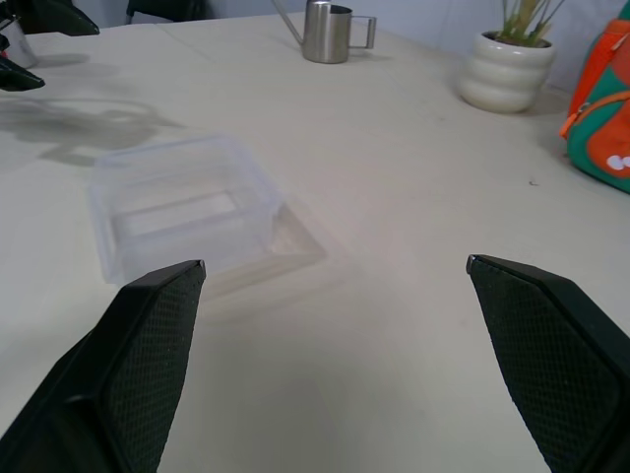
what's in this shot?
A wrist-camera view between two black gripper fingers of a pale tabletop with a clear plastic container, a metal watering can, a potted plant in a white pot and a green and orange bag-like item, plus part of another black gripper at the upper left.
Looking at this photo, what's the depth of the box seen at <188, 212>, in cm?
30.3 cm
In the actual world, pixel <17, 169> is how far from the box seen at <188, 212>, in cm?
16.3 cm
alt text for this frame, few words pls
Gripper over table with clear plastic container
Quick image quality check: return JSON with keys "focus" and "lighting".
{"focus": "slightly soft", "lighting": "diffuse indoor light with soft shadows"}
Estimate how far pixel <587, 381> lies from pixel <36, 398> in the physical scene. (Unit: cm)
8.3 cm
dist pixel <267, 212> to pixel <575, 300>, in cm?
25.2 cm
